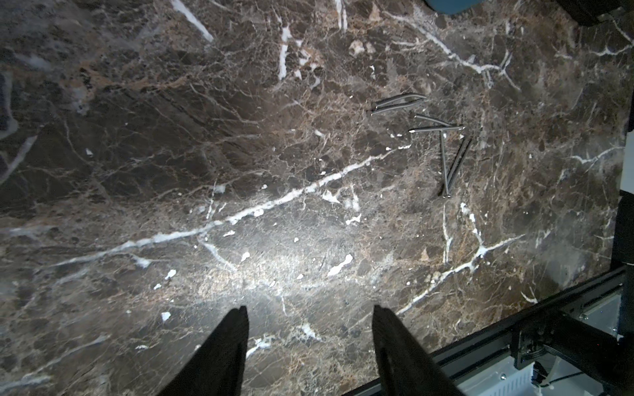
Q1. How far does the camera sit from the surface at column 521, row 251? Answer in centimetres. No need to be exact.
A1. 34

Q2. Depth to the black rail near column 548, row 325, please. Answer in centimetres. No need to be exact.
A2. 36

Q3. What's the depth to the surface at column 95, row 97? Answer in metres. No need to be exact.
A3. 0.14

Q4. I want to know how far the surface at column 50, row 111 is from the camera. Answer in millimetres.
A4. 134

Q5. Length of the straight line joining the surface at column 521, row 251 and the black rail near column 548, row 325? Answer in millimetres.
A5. 138

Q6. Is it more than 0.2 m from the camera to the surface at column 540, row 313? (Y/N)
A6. Y

